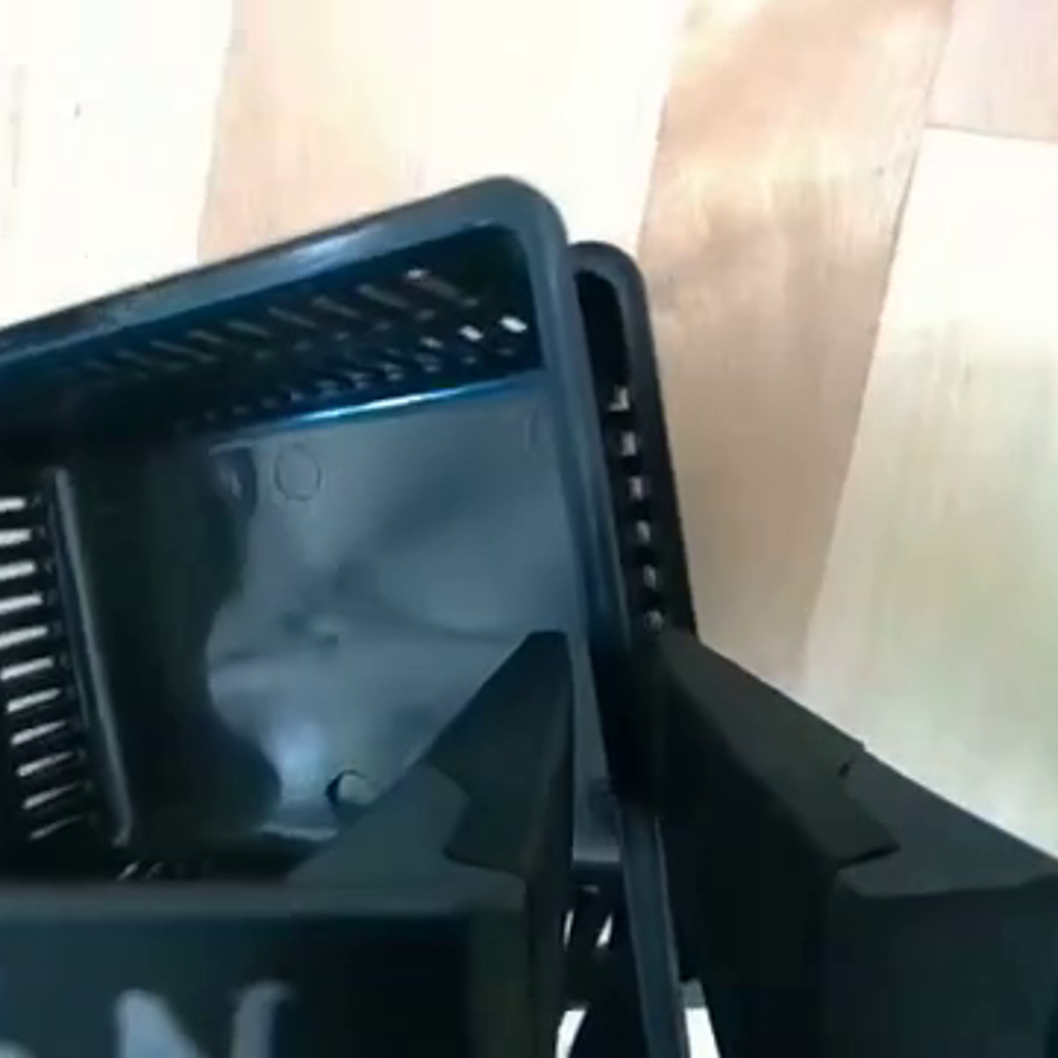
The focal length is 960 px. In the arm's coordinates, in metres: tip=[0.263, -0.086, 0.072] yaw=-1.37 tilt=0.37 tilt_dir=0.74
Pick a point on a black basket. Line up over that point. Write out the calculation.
Black basket: pixel (307, 445)
Going straight down, the gripper lands at: (615, 688)
Offset right in the picture ~ -0.061 m
Offset up in the picture ~ 0.031 m
Picture right, in the arm's axes = (cos(yaw), sin(yaw)) = (cos(-1.37), sin(-1.37)) = (0.199, -0.980)
Picture up, in the arm's axes = (-sin(yaw), cos(yaw)) = (0.980, 0.199)
Move = offset right * picture right + offset up * picture up = -0.061 * (0.199, -0.980) + 0.031 * (0.980, 0.199) = (0.018, 0.066) m
New position = tip + move = (0.263, -0.086) + (0.018, 0.066) = (0.281, -0.020) m
Distance to move = sqrt(0.018**2 + 0.066**2) = 0.068 m
Lined up to begin with (within 0.02 m)? 0.068 >= 0.02, so no
